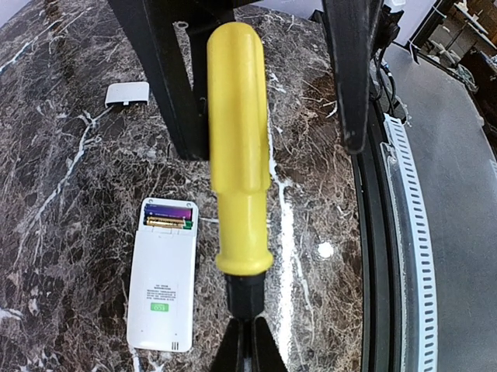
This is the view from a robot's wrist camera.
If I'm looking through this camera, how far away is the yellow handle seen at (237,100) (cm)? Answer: 7.4 centimetres
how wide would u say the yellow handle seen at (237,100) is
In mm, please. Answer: 17 millimetres
